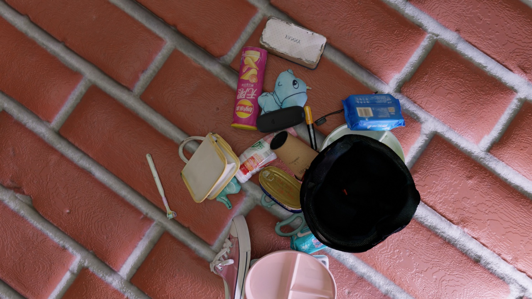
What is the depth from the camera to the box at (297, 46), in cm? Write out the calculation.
Edge pixels: (262, 31), (322, 54)
True size across the view ~ 17.1 cm
Size in pixels = sqrt((322 - 262)**2 + (54 - 31)**2) = 64 px
Focal length ~ 380 px
Distance from the camera = focal length * true size / size in pixels = 380 * 17.1 / 64 = 101.5 cm
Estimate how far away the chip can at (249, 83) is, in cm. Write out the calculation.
Edge pixels: (255, 47), (243, 129)
True size across the view ~ 22.1 cm
Size in pixels = sqrt((255 - 243)**2 + (129 - 47)**2) = 83 px
Distance from the camera = focal length * true size / size in pixels = 380 * 22.1 / 83 = 101.2 cm
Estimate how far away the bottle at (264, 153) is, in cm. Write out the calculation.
Edge pixels: (235, 175), (295, 130)
True size across the view ~ 19.9 cm
Size in pixels = sqrt((295 - 235)**2 + (175 - 130)**2) = 75 px
Distance from the camera = focal length * true size / size in pixels = 380 * 19.9 / 75 = 100.8 cm
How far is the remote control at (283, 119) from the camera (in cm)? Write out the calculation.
Edge pixels: (256, 126), (304, 113)
True size across the view ~ 12.7 cm
Size in pixels = sqrt((304 - 256)**2 + (126 - 113)**2) = 50 px
Distance from the camera = focal length * true size / size in pixels = 380 * 12.7 / 50 = 96.5 cm
